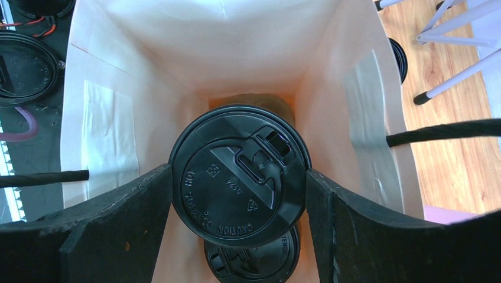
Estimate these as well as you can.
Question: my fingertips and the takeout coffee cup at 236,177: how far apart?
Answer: roughly 0.7 cm

